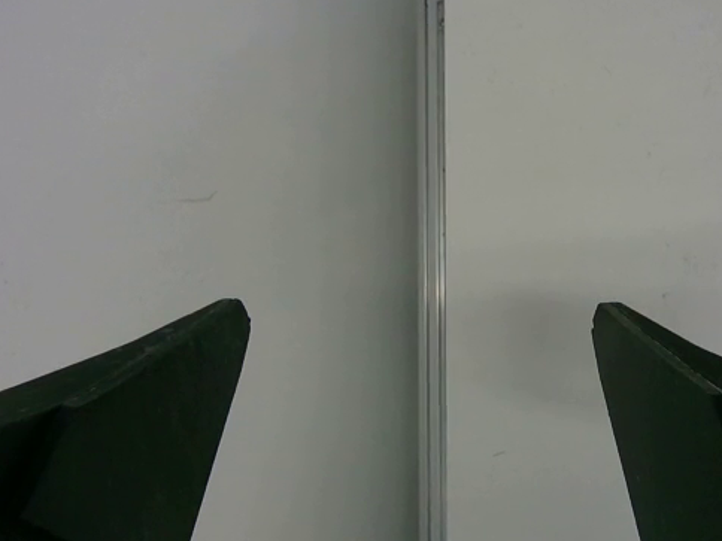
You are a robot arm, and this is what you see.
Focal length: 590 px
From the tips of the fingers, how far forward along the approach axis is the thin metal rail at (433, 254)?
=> ~231 mm.
